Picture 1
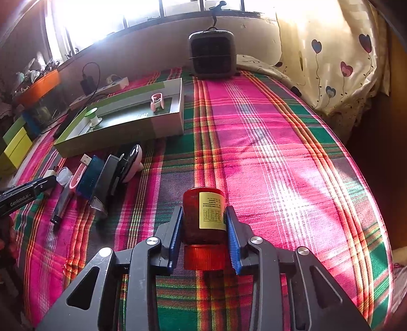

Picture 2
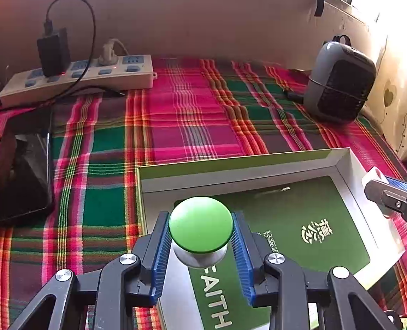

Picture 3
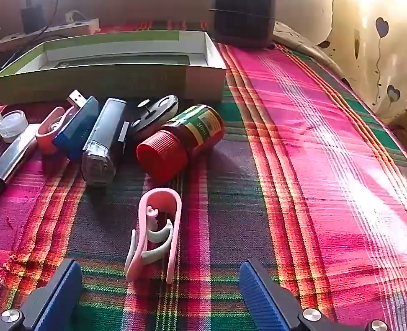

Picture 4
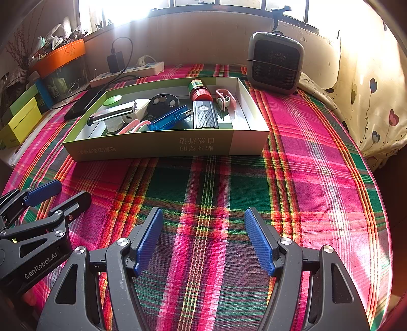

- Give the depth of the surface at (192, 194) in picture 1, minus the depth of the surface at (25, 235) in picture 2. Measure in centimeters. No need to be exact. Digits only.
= -3
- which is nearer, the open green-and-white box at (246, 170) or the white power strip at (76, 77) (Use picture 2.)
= open green-and-white box
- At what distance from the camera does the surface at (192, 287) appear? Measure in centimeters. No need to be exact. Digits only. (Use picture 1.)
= 9
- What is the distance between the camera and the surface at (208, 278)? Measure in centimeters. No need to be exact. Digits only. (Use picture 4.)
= 9
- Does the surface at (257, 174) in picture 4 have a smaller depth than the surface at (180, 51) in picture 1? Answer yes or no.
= Yes
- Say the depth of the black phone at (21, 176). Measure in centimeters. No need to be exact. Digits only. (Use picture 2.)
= 16
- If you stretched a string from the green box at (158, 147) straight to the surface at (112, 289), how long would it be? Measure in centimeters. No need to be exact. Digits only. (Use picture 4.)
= 13
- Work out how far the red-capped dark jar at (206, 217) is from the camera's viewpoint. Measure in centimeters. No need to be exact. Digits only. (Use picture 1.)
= 10
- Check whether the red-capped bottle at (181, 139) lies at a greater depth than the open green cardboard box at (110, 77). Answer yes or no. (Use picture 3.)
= No
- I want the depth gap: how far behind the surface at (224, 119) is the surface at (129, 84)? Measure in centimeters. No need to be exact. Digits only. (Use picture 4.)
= 12
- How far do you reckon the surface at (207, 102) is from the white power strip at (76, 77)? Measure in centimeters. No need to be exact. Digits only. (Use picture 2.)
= 19
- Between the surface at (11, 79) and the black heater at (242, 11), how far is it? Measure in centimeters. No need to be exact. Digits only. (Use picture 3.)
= 37
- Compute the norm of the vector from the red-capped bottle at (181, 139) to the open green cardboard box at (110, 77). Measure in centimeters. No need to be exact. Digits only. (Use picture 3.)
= 12
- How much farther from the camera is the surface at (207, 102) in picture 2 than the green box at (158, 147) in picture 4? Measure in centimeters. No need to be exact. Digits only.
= 14
